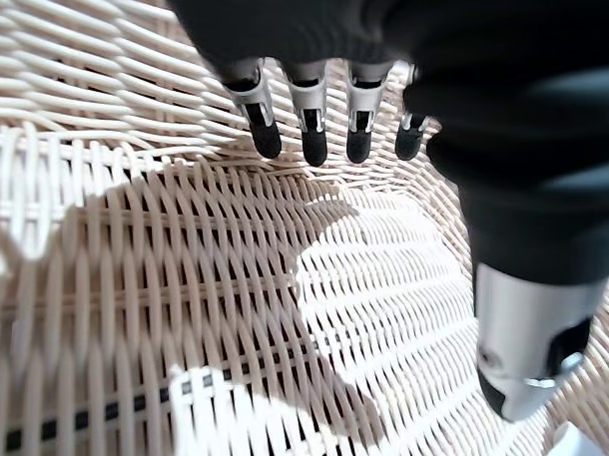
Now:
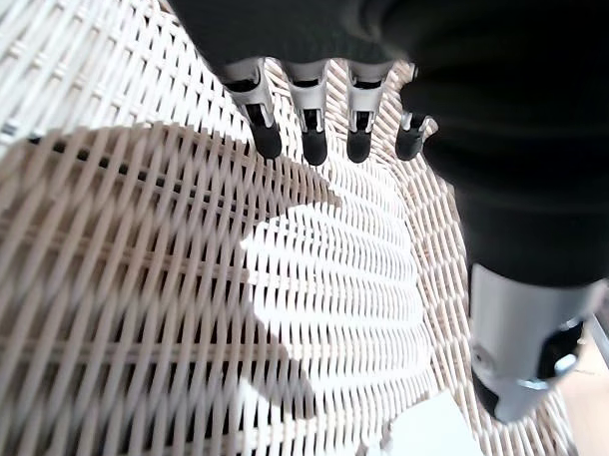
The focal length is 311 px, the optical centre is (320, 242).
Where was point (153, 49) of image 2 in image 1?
[149, 206]
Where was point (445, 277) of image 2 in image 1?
hidden
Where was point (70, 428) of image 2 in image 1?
out of view
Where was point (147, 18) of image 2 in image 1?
[127, 171]
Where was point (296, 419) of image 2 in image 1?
out of view
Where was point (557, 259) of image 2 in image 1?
on the gripper
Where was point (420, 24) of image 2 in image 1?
on the gripper
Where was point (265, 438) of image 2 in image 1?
out of view
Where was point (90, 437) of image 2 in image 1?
out of view
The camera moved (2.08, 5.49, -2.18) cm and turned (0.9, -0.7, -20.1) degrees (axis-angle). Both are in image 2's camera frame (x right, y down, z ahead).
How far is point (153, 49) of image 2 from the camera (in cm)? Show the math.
Same point in image 1: (149, 206)
Lens distortion: small
With the camera's turn undone = (149, 206) rotated by (-0.9, 0.7, 20.1) degrees = (176, 156)
Disparity in y = 156 - 49 = 107 px
Pixels from centre = 156 - 242 = -86 px
Depth = (focal length × move down - pixels from centre × move ahead) / disparity = (311 × 5.49 - (-86) × (-2.18)) / 107 = (1707.39 - 187.48) / 107 = 1519.91 / 107 = 14.2 cm
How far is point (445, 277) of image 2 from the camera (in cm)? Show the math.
Same point in image 1: hidden, so can't triangulate
Depth ≈ 23.8 cm
